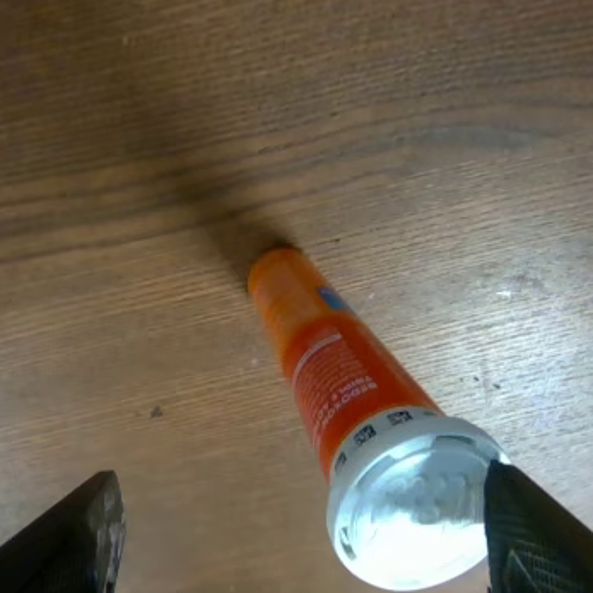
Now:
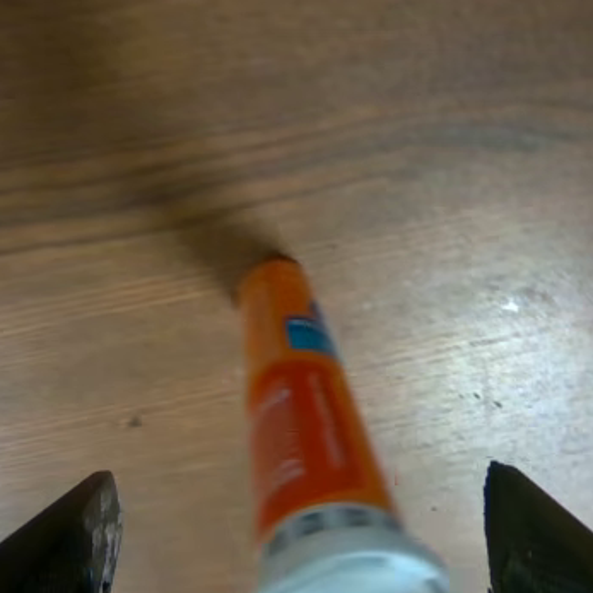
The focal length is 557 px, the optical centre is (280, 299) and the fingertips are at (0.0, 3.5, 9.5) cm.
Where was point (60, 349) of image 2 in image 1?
[86, 345]
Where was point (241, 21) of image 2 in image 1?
[247, 37]
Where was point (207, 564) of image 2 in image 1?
[226, 549]
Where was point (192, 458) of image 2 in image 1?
[209, 446]
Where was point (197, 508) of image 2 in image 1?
[215, 494]
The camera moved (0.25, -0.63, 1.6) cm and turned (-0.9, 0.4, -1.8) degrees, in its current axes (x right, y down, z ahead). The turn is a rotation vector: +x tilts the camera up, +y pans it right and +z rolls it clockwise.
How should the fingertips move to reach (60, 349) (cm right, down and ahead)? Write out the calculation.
In image 1: (86, 345)
Lens distortion: small
Without the rotation = (86, 345) rotated by (0.9, -0.4, 1.8) degrees = (81, 330)
Disparity in x = 81 - 60 = 21 px
Pixels from centre = 81 - 280 = -199 px
Depth = (focal length * move right - pixels from centre * move ahead) / disparity = (557 * 0.25 - (-199) * 1.6) / 21 = (139.25 - (-318.4)) / 21 = 457.65 / 21 = 21.8 cm
Right of the camera = (x - centre x) * depth / focal length = (60 - 280) * 21.8 / 557 = -8.6 cm
Down from the camera = (y - centre y) * depth / focal length = (349 - 299) * 21.8 / 557 = 2.0 cm
From the fingertips = (right, down, depth) - fingertips = (-8.6, 2.0, 21.8) - (0.0, 3.5, 9.5) = (-8.6, -1.5, 12.3) cm
Is that point where the fingertips would close? no
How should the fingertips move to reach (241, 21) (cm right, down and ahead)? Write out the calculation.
In image 1: (247, 37)
Lens distortion: small, but the parallax is too slight for a reliable depth
Depth ~ 17.1 cm
Right of the camera = (x - centre x) * depth / focal length = (241 - 280) * 17.1 / 557 = -1.2 cm
Down from the camera = (y - centre y) * depth / focal length = (21 - 299) * 17.1 / 557 = -8.5 cm
From the fingertips = (right, down, depth) - fingertips = (-1.2, -8.5, 17.1) - (0.0, 3.5, 9.5) = (-1.2, -12.0, 7.6) cm
Is that point where the fingertips would close? no
